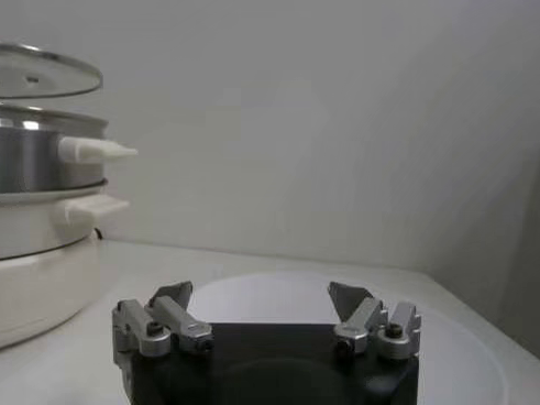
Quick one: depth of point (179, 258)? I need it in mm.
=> 637mm
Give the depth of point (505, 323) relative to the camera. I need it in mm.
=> 744mm
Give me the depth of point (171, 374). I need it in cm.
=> 12.8cm
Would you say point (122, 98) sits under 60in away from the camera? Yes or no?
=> yes
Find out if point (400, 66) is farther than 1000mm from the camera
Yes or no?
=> no
